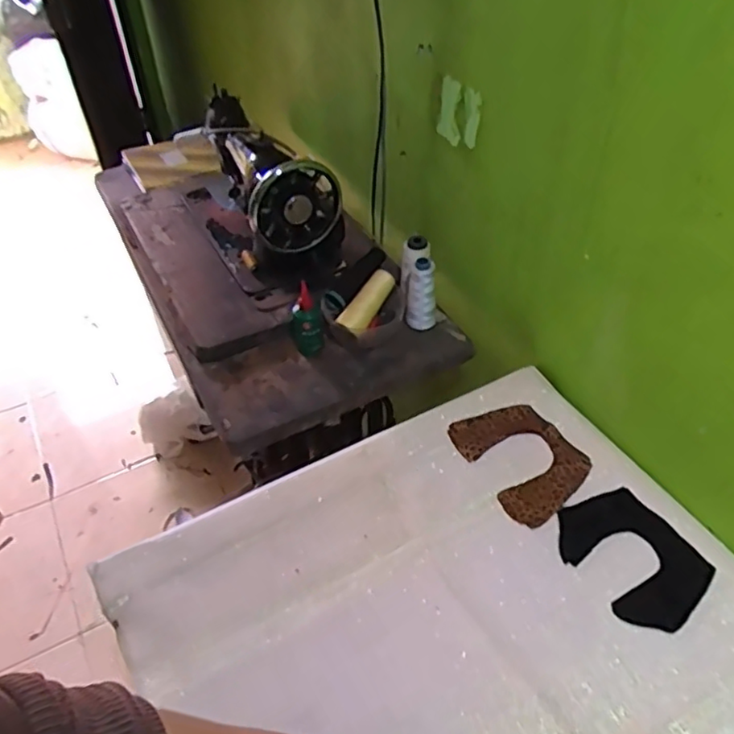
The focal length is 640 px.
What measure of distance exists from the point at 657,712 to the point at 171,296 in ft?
2.736

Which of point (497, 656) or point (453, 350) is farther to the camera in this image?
point (453, 350)

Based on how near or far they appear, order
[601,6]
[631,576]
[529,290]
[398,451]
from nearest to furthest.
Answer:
[601,6] → [631,576] → [398,451] → [529,290]

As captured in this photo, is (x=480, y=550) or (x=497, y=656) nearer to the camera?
(x=497, y=656)

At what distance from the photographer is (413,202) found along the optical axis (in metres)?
1.024

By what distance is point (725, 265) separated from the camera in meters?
0.566

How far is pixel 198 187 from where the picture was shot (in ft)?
4.068

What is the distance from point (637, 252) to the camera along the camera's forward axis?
2.157 feet

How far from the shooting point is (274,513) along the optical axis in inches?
29.14

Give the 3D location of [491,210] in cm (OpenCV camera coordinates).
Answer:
(17.3, -21.8, 88.6)

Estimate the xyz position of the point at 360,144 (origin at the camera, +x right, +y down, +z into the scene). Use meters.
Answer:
(-0.015, -0.486, 1.392)

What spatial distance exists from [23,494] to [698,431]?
165.8 cm

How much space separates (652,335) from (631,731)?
379mm

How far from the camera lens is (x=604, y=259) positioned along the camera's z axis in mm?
714

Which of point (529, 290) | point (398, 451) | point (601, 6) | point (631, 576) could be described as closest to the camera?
point (601, 6)

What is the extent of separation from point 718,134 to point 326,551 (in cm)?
55.4

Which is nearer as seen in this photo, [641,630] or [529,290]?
[641,630]

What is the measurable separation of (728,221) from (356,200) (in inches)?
35.84

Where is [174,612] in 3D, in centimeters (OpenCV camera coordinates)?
(-20.0, 25.5, 66.0)

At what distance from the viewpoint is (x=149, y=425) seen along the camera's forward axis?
167.4 centimetres

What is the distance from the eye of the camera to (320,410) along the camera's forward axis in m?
0.872

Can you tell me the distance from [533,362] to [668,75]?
411mm

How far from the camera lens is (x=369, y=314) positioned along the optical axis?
925mm
